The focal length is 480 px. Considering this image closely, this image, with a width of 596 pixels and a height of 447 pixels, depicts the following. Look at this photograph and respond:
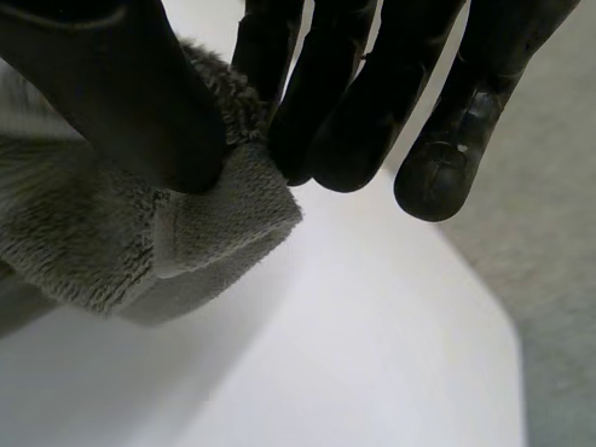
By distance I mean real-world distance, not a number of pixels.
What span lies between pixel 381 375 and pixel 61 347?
224mm

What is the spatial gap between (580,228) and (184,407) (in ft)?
1.743

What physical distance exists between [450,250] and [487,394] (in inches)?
8.23

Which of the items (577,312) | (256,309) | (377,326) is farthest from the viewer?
(577,312)

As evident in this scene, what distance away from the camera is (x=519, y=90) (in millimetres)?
543

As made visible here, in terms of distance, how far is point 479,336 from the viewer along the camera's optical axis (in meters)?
0.521

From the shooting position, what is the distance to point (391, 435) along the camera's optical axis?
31.2cm

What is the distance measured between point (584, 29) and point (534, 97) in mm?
79

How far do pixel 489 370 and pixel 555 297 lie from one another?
18.9 centimetres

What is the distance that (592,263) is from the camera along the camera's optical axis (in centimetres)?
58.0

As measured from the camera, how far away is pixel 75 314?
202 mm

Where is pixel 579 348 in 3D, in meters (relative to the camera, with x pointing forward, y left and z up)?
(0.621, -0.363, -0.161)

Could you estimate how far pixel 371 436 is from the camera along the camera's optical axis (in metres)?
0.297

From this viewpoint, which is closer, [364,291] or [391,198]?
[364,291]

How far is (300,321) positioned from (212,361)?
8.1 cm

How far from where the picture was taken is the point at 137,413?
0.651ft

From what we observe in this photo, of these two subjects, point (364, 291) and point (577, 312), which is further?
point (577, 312)

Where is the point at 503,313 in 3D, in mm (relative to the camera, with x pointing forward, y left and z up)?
(625, -266, -117)

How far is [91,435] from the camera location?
0.181 meters

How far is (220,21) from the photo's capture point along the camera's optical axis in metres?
0.531

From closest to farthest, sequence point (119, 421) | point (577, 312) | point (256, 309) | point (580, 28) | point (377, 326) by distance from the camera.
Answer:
1. point (119, 421)
2. point (256, 309)
3. point (377, 326)
4. point (580, 28)
5. point (577, 312)

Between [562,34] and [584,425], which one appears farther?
[584,425]

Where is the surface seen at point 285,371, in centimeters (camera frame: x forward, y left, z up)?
(27.4, 0.7, -8.5)
